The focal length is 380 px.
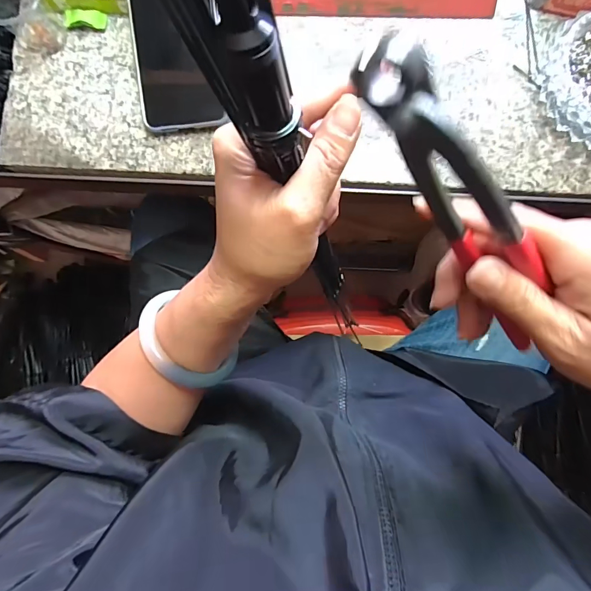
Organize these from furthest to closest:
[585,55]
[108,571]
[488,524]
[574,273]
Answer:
[585,55], [488,524], [108,571], [574,273]

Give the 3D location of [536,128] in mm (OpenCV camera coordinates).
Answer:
(220, -152, 314)

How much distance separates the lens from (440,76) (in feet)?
1.057

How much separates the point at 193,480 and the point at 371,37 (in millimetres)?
376

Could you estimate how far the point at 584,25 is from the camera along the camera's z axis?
11.32 inches

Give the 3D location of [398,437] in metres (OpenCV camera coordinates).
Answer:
(0.091, 0.119, 0.328)

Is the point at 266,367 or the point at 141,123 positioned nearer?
the point at 141,123

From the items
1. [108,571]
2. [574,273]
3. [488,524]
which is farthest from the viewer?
[488,524]

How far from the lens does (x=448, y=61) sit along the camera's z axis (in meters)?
0.322

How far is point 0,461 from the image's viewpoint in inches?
9.15

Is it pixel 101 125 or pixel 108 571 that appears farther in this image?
pixel 101 125

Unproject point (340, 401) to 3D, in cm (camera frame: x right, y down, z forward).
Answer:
(4.7, 10.0, 37.0)

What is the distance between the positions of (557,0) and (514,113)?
10.6 centimetres

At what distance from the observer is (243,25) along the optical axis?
10.3cm

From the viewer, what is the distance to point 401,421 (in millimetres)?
349

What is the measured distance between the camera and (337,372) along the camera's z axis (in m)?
0.386

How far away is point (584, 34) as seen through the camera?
0.292 m

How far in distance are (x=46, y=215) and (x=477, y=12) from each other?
72.9 cm

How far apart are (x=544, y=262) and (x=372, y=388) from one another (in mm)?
249

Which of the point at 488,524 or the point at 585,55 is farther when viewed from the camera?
the point at 585,55

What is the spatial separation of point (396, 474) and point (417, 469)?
22 millimetres

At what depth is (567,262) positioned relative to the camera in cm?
14.9

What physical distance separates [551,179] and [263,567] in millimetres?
356
